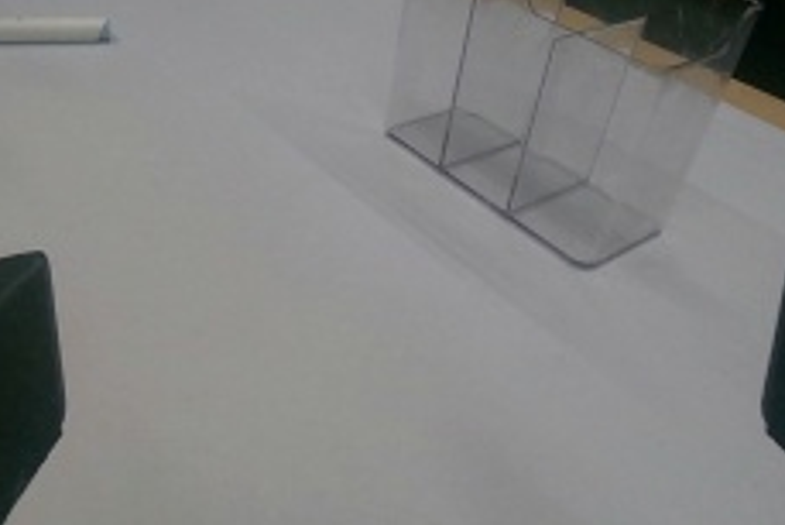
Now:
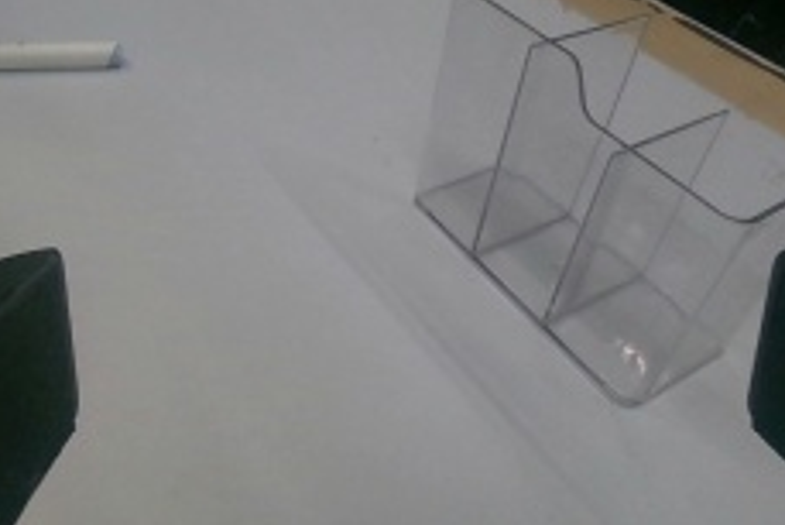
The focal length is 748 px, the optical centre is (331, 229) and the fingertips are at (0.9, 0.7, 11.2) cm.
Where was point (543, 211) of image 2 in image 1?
[496, 138]
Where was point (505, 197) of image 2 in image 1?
[463, 129]
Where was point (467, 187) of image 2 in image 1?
[430, 123]
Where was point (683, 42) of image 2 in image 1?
out of view
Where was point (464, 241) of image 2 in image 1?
[432, 159]
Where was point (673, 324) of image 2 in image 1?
[618, 213]
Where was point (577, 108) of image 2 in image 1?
[524, 9]
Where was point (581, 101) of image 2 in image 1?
[527, 1]
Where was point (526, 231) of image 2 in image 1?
[484, 152]
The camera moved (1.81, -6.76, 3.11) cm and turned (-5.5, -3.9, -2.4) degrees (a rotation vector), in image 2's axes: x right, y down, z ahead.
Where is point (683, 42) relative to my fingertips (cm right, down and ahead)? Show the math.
In image 1: out of view, so can't triangulate
Depth: about 26.1 cm
Right of the camera = (x - centre x) * depth / focal length = (683 - 331) * 26.1 / 748 = 12.3 cm
Down from the camera = (y - centre y) * depth / focal length = (42 - 229) * 26.1 / 748 = -6.5 cm
From the fingertips = (right, down, depth) - fingertips = (12.3, -6.5, 26.1) - (0.9, 0.7, 11.2) = (11.4, -7.2, 14.9) cm
If I closed now, would that point be between the fingertips? no
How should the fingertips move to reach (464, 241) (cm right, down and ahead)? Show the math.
In image 1: (432, 159)
Lens distortion: small
Without the rotation = (432, 159) rotated by (5.5, 3.9, 2.4) degrees = (491, 90)
Disparity in y = 90 - 241 = -151 px
Pixels from centre = 90 - 229 = -139 px
Depth = (focal length * move down - pixels from centre * move ahead) / disparity = (748 * (-6.76) - (-139) * 3.11) / (-151) = (-5056.48 - (-432.29)) / (-151) = -4624.19 / (-151) = 30.6 cm
Right of the camera = (x - centre x) * depth / focal length = (464 - 331) * 30.6 / 748 = 5.4 cm
Down from the camera = (y - centre y) * depth / focal length = (241 - 229) * 30.6 / 748 = 0.5 cm
From the fingertips = (right, down, depth) - fingertips = (5.4, 0.5, 30.6) - (0.9, 0.7, 11.2) = (4.5, -0.2, 19.4) cm
If I closed now, would that point be between the fingertips? no
